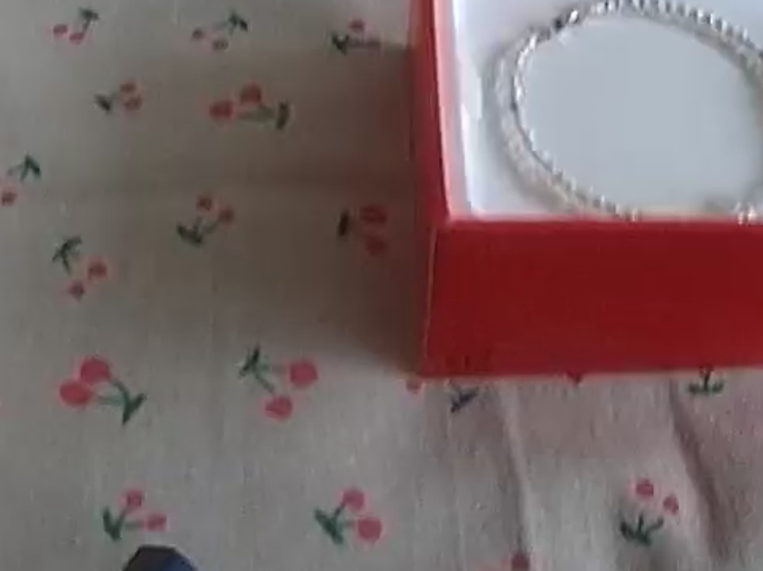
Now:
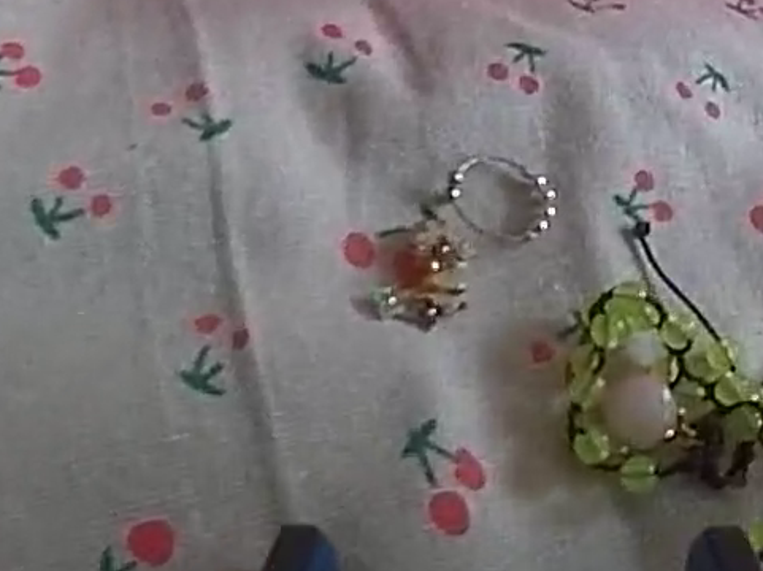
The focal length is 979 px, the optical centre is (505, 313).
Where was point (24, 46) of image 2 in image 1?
[364, 494]
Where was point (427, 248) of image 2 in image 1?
out of view
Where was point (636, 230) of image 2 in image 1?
out of view
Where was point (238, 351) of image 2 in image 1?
out of view
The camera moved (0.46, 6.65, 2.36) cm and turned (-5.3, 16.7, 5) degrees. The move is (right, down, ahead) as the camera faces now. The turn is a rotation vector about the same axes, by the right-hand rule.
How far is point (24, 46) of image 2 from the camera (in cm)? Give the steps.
Same point in image 1: (364, 494)
Lens distortion: too large to triangulate
Depth ≈ 14.4 cm
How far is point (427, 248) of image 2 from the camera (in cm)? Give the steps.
Same point in image 1: out of view, so can't triangulate
Depth ≈ 15.6 cm
